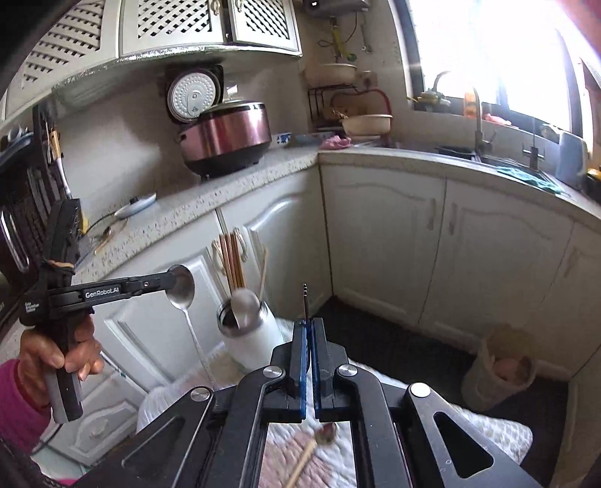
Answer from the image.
Comparing pixel (280, 159) with pixel (174, 271), the object at greater depth is pixel (280, 159).
Of pixel (370, 140) and pixel (432, 271), nearest the camera position is pixel (432, 271).
Seen from the camera, pixel (369, 280) lies at a depth of 0.968 meters.
The scene depth at pixel (168, 136) is 0.713 meters.
The estimated depth of pixel (475, 147) from the camera is 0.704 meters.
